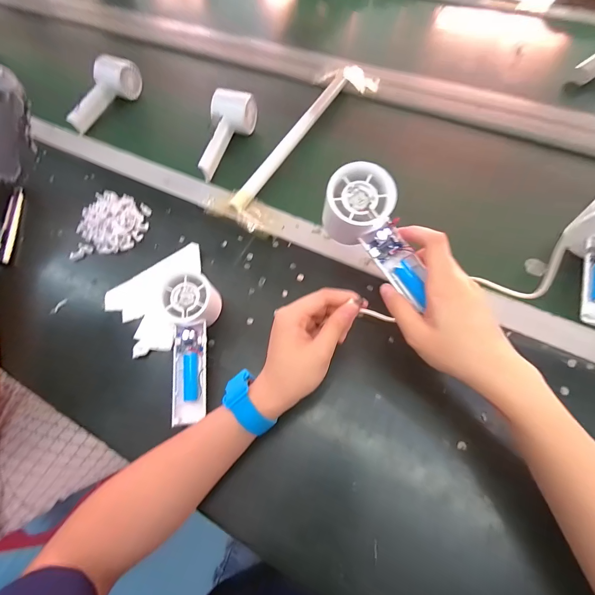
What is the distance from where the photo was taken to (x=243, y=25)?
1.240 meters

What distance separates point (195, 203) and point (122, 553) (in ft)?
1.302

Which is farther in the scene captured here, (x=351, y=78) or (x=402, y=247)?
(x=351, y=78)

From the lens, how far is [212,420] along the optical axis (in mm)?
280

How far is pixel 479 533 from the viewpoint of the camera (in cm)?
27.1

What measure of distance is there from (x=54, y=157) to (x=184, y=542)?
73.6cm

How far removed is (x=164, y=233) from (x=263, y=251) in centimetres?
14.5

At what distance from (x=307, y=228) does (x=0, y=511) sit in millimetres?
628

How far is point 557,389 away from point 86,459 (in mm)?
650

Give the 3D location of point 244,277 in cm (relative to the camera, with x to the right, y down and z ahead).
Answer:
(-6.7, -2.6, 40.1)

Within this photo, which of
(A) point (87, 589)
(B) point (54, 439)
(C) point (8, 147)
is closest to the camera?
(A) point (87, 589)

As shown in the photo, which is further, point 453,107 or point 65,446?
point 453,107

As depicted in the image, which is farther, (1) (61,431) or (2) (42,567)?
(1) (61,431)

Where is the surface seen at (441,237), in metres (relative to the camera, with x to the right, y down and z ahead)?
(0.115, -0.048, 0.251)

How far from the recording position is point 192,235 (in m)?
0.434

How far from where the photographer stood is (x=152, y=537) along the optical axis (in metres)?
0.268

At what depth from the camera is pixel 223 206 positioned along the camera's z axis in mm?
450

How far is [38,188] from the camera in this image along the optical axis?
0.491m

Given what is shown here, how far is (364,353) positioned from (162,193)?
37.1 cm

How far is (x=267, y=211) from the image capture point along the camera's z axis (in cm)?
43.8

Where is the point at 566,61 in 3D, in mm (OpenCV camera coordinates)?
(467, -410, 547)

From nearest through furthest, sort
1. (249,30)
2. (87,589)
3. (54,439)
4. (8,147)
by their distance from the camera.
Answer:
(87,589) < (8,147) < (54,439) < (249,30)

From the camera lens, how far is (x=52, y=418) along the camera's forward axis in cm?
50.9
